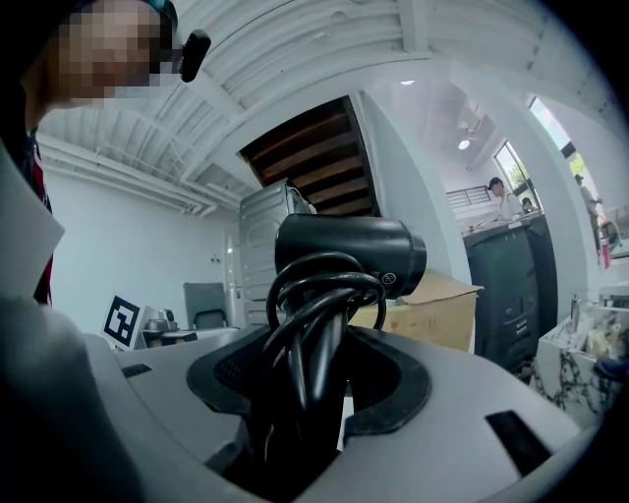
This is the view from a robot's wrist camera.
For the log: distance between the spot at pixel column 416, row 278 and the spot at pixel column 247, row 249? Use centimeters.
That's roughly 111.2 centimetres.
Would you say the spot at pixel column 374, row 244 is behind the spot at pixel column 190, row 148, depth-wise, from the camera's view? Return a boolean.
False
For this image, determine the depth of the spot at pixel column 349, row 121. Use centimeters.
About 118.1 centimetres from the camera.
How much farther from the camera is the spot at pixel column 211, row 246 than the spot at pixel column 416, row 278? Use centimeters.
About 212.8 centimetres.
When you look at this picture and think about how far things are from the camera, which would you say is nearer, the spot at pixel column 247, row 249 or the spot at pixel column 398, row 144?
That would be the spot at pixel column 398, row 144.
